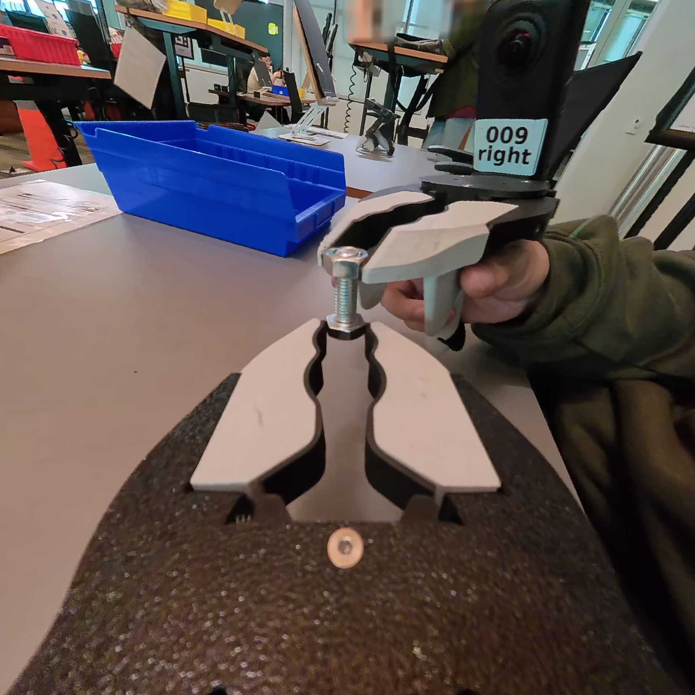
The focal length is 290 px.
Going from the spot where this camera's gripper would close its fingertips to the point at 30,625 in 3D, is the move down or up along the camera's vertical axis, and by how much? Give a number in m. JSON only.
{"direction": "down", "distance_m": 0.121}

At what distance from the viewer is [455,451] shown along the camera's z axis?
2.74 inches

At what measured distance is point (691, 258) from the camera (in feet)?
0.748

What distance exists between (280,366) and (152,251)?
357 millimetres

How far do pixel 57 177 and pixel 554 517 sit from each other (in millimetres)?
761

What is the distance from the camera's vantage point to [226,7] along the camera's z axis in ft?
8.327

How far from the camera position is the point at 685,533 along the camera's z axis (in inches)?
6.46

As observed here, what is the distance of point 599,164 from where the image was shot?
3.014 m

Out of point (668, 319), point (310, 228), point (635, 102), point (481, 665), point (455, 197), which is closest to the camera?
point (481, 665)

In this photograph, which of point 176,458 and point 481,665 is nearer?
point 481,665

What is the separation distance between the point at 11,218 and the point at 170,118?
11.435ft

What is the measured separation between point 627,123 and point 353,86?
3.198 meters

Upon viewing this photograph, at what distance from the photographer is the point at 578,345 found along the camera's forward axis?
0.232m

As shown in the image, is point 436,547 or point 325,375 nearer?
point 436,547

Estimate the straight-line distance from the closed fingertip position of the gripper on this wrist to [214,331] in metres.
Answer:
0.169

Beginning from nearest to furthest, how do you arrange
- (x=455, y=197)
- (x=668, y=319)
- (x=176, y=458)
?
(x=176, y=458) < (x=455, y=197) < (x=668, y=319)

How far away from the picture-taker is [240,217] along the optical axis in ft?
1.209

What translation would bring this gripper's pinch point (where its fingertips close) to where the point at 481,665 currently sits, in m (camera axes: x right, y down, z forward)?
(0.018, 0.052, -0.105)

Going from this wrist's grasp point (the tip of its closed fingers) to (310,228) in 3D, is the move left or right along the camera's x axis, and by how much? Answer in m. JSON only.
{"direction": "left", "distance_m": 0.051}

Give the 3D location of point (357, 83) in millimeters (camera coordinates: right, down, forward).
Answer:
(136, -3617, 3989)

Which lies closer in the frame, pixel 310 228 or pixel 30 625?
pixel 30 625

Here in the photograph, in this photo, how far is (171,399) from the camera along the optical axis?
0.204 meters

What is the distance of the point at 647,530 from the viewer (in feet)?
0.590

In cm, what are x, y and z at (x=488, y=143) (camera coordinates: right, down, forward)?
(8.9, -12.9, 18.3)

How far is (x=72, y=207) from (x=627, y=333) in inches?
26.00

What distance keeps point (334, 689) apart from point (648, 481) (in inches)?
9.64

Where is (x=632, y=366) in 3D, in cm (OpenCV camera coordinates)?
(23.9, 1.6, 24.4)
